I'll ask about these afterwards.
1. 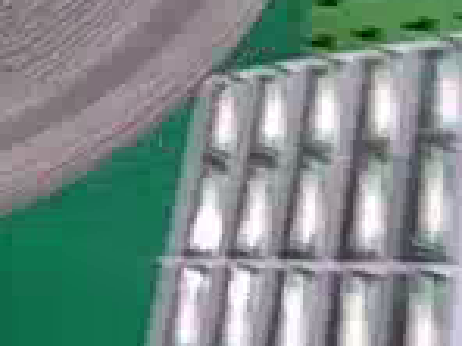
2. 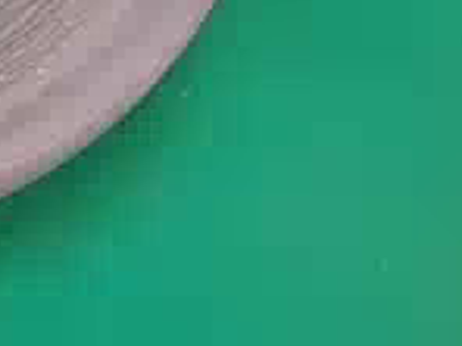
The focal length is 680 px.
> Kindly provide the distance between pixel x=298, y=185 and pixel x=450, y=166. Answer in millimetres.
97
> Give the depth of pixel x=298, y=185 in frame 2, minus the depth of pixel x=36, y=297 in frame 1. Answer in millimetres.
-163
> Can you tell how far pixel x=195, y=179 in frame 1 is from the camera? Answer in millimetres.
544
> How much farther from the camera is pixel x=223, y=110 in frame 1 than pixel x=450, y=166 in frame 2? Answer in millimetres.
197
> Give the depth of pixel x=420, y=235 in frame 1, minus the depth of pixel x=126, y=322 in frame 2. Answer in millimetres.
177
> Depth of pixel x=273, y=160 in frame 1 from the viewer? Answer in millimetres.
515
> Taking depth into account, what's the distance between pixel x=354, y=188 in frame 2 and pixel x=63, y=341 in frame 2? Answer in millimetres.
154
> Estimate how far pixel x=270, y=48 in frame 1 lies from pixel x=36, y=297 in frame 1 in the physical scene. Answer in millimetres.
356
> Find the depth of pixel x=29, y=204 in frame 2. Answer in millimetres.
237
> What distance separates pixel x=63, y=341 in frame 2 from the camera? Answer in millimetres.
243
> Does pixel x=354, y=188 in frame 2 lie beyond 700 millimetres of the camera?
Nope
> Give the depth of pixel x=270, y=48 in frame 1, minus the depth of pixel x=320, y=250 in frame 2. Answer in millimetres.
382
